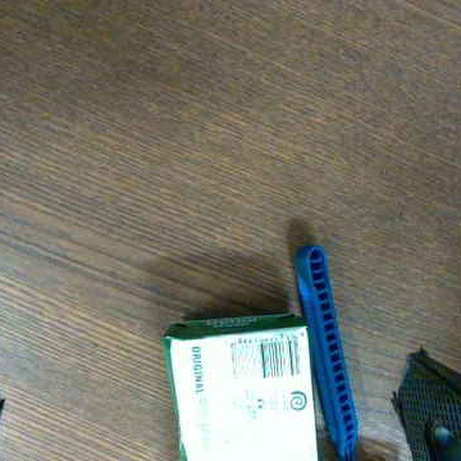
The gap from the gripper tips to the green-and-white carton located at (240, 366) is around 0.063 m.
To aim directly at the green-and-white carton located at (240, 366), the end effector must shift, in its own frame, down.
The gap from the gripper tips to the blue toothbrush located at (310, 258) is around 0.094 m.
